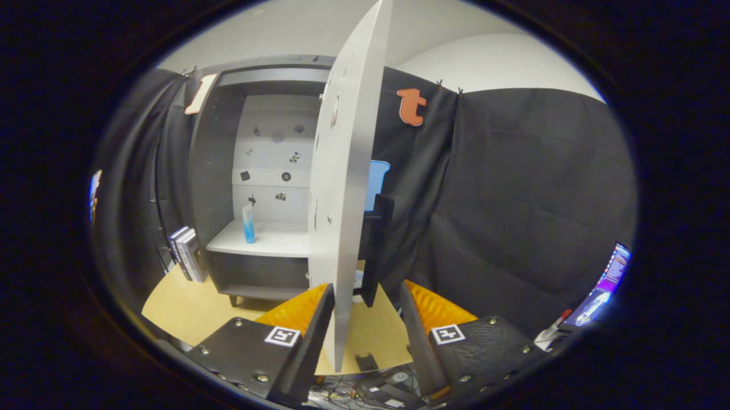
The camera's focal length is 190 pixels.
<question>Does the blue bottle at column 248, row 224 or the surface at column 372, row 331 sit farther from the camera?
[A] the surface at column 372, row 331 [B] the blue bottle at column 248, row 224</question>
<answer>A</answer>
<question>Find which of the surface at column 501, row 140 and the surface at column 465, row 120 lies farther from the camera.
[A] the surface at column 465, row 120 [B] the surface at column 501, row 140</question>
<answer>A</answer>
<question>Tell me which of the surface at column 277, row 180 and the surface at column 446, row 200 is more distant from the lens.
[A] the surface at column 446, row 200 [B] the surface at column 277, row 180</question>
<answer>A</answer>
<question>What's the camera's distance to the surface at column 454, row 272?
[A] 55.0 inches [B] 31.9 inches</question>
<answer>B</answer>
